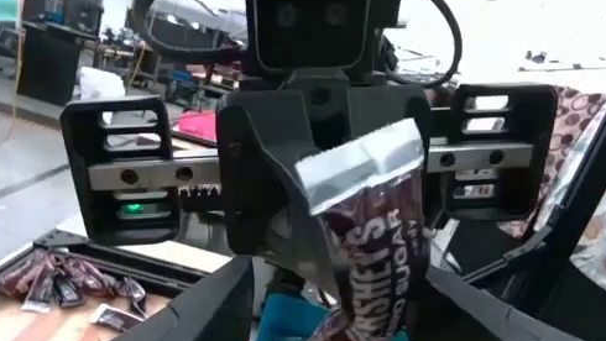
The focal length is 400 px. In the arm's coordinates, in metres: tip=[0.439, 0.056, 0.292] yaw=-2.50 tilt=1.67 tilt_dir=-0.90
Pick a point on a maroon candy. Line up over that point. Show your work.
Maroon candy: pixel (372, 260)
Where the gripper would land: below the picture
Error right in the picture: about 0.001 m
Error up in the picture: about -0.028 m, ignoring height (the point only appears above the landing spot because of the viewpoint)
Picture right, in the arm's axes = (cos(yaw), sin(yaw)) = (cos(-2.50), sin(-2.50)) = (-0.801, -0.598)
Picture up, in the arm's axes = (-sin(yaw), cos(yaw)) = (0.598, -0.801)
Move = error right * picture right + error up * picture up = 0.001 * (-0.801, -0.598) + (-0.028) * (0.598, -0.801) = (-0.018, 0.022) m
Goal = tip + move = (0.439, 0.056) + (-0.018, 0.022) = (0.421, 0.078) m
Length of the move = sqrt((-0.018)^2 + 0.022^2) = 0.028 m
Lined up before moving (within 0.02 m)? 0.028 >= 0.02, so no
